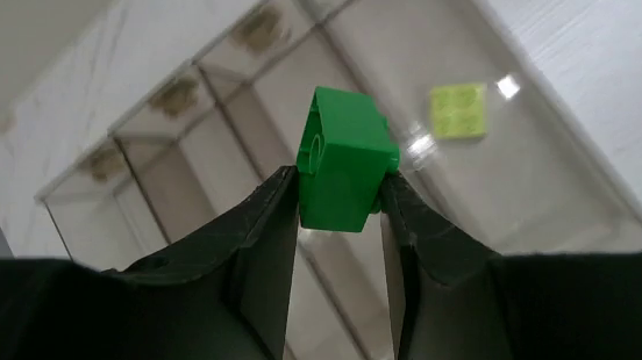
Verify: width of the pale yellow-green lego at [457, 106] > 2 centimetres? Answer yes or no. Yes
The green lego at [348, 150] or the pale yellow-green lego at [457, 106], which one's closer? The green lego
